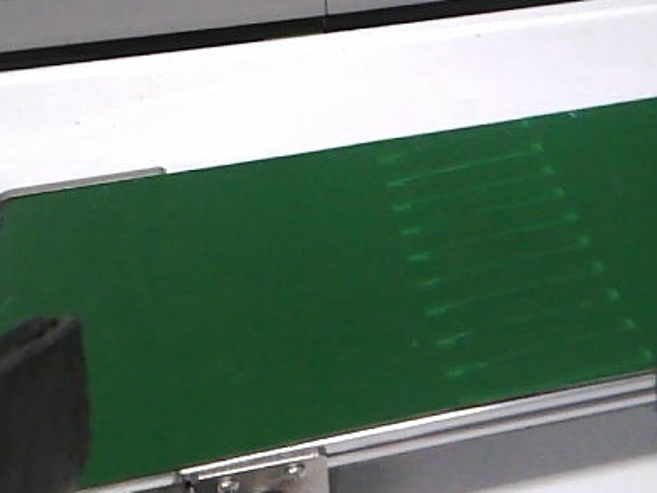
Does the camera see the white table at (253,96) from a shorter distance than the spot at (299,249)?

No

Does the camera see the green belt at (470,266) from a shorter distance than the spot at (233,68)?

Yes

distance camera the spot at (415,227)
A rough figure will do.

37 cm

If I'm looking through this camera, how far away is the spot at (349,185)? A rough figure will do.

39 cm

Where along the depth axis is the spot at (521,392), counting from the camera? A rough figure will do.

32 cm

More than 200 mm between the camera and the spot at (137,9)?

Yes

